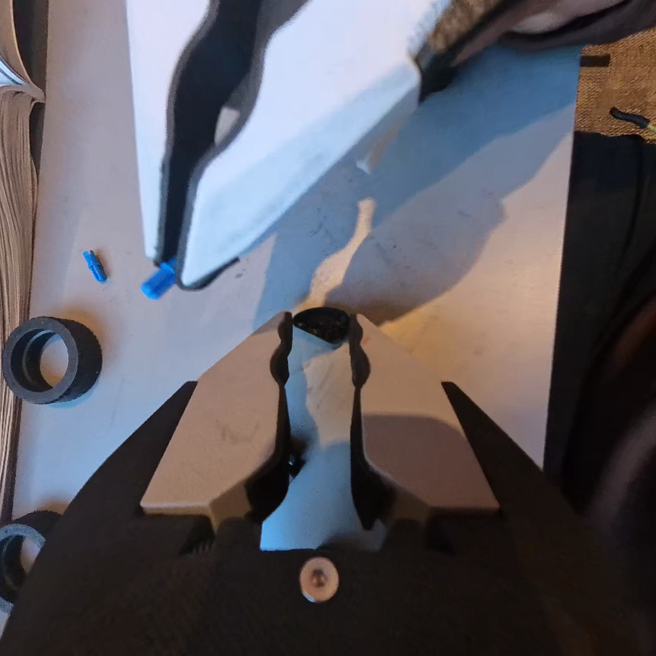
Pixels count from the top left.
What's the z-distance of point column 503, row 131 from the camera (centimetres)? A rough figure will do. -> 16 centimetres.
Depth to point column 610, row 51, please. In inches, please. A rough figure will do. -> 33 inches.
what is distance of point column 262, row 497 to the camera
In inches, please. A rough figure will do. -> 3 inches.
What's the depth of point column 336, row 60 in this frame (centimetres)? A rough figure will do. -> 6 centimetres.
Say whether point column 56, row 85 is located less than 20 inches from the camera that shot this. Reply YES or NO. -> YES.
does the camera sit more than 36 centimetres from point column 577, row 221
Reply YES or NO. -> NO.
